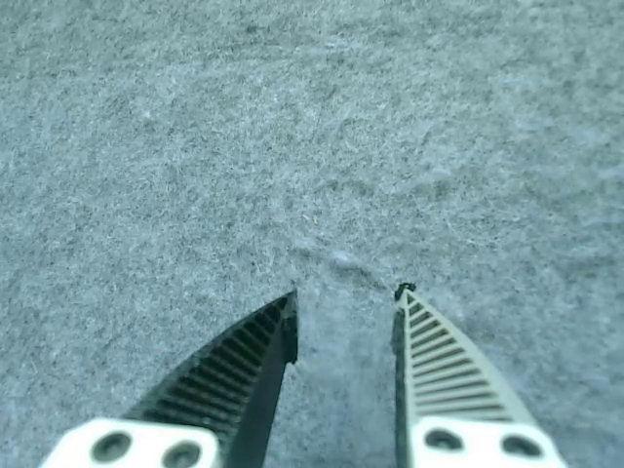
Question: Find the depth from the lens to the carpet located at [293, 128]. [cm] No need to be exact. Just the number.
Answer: 18

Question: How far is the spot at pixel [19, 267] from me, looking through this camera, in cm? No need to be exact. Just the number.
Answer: 21

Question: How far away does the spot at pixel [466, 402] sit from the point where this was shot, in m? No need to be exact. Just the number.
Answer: 0.08

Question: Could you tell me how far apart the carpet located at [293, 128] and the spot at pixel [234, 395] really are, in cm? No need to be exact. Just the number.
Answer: 12

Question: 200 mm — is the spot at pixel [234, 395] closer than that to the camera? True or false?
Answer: true

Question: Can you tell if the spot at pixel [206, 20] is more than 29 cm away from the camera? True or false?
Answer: false

